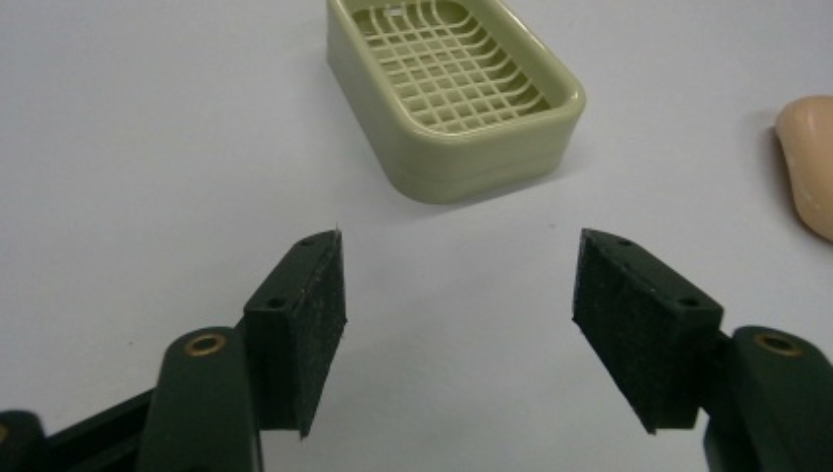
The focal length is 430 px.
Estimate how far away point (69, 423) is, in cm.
12.1
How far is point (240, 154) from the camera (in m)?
0.183
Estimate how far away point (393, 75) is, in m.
0.198
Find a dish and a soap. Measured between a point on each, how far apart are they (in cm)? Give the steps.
Dish: at (452, 93), depth ≈ 19.6 cm
Soap: at (810, 164), depth ≈ 18.8 cm
Difference in the image plane ≈ 16.2 cm
Depth difference = 19.6 − 18.8 = 0.8 cm
Straight-line distance = √(difference in the image plane² + depth difference²) = √(16.2² + 0.8²) = 16.2 cm
